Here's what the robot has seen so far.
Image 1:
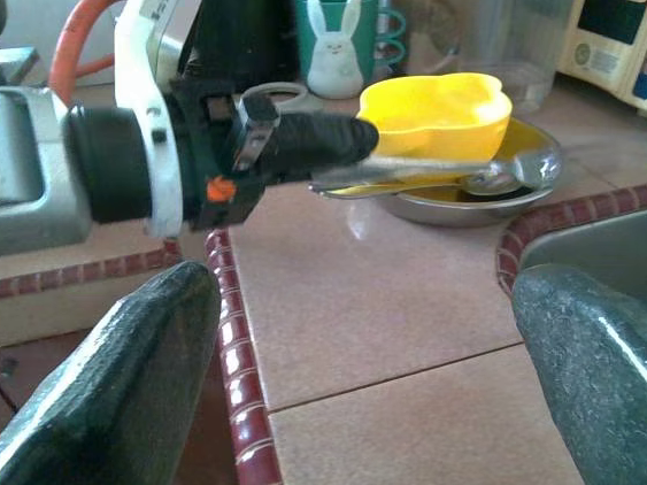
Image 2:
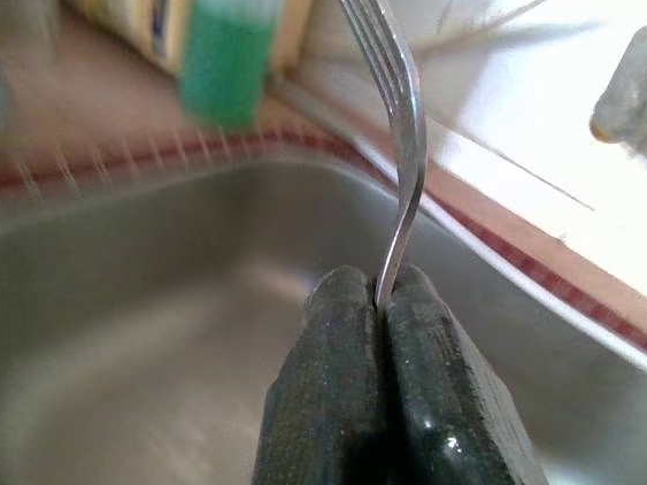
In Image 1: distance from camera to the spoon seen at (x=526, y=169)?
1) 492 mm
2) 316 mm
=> 2) 316 mm
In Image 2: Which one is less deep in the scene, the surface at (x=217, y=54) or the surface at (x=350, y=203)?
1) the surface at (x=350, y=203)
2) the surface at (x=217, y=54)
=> 2) the surface at (x=217, y=54)
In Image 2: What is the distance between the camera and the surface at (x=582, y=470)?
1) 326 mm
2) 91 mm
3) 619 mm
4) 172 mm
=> 1) 326 mm
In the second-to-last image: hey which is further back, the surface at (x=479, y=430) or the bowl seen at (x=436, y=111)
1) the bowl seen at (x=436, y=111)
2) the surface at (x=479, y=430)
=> 1) the bowl seen at (x=436, y=111)
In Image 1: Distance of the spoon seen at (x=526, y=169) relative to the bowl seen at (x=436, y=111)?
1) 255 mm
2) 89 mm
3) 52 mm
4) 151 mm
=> 2) 89 mm
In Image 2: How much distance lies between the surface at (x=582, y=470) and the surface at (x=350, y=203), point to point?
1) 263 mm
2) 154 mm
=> 1) 263 mm
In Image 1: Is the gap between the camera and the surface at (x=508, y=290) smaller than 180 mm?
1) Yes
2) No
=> 2) No
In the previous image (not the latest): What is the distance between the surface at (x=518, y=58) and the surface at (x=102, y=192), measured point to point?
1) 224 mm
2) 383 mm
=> 2) 383 mm
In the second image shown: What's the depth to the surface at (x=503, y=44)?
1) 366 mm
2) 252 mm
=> 1) 366 mm
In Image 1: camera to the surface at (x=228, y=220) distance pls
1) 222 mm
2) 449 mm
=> 1) 222 mm
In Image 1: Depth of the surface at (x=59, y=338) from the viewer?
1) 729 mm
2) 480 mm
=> 2) 480 mm
